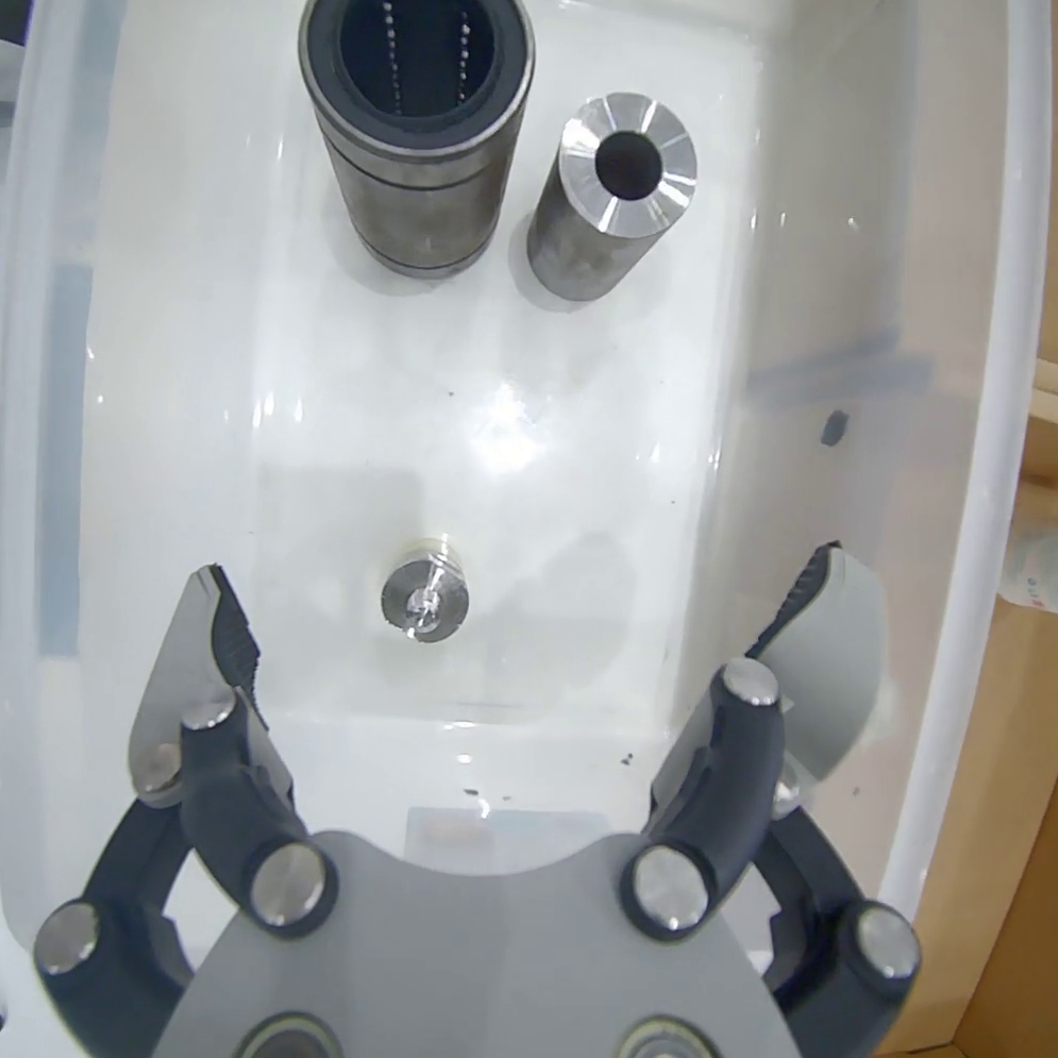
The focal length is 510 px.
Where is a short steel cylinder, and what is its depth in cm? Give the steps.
Location: (621, 181)
Opposite edges: (548, 177), (675, 222)
Apparent span = √((675 - 548)² + (222 - 177)²) = 135 px
Actual span ≈ 3.6 cm
Depth = focal length · actual span / apparent span = 510 · 3.6 / 135 = 13.6 cm
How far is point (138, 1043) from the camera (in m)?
0.055
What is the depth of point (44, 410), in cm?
8.5
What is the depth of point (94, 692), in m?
0.182
